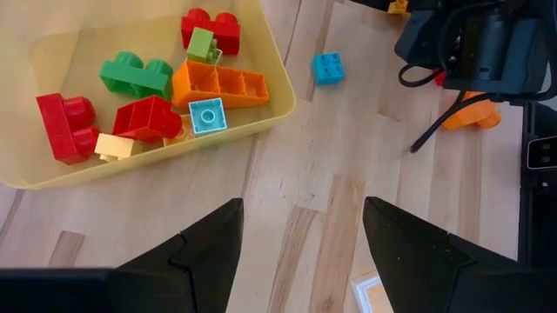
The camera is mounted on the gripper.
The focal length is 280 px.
If the arm must stay on the far side of the small blue block at pixel 327,69 from the little red block at pixel 68,114, which side of the small blue block at pixel 327,69 should it be on, left or right?
right
Is pulling the small blue block at pixel 327,69 to the right in the photo a way to move it away from the little red block at pixel 68,114?
yes
